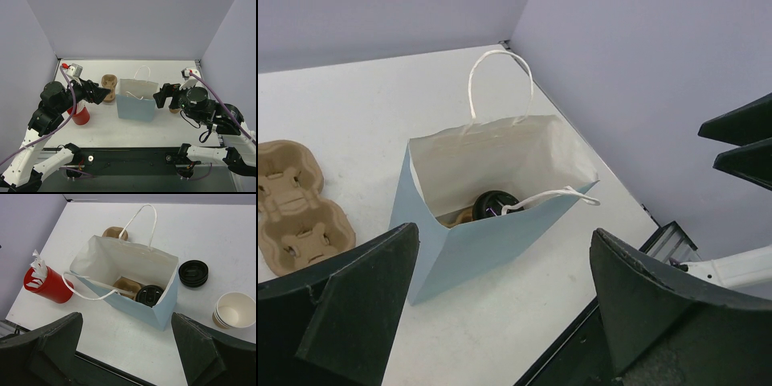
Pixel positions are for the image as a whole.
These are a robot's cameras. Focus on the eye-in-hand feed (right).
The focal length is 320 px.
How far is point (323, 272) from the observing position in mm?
87

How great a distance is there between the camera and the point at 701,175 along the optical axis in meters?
0.76

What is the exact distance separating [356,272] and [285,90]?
0.65 meters

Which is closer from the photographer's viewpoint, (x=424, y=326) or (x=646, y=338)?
(x=646, y=338)

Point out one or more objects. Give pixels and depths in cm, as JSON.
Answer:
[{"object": "tan tray", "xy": [294, 211], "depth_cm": 42.8}]

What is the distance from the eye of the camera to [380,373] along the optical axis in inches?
4.41

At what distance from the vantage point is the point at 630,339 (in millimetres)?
96

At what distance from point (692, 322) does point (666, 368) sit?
1.9 cm

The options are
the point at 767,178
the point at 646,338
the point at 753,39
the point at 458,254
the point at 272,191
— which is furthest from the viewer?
the point at 753,39

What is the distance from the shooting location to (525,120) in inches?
16.13

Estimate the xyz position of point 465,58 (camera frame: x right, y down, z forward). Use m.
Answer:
(-0.128, -0.368, 0.843)

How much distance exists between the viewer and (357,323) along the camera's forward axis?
0.309 feet

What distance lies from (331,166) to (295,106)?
143 millimetres

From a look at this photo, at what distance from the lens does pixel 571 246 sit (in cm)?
67.2

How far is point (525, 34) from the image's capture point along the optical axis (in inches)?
37.72

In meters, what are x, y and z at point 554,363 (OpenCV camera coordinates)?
(0.070, 0.281, 0.530)

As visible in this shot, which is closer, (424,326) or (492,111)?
(424,326)

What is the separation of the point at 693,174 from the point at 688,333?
81.7 cm
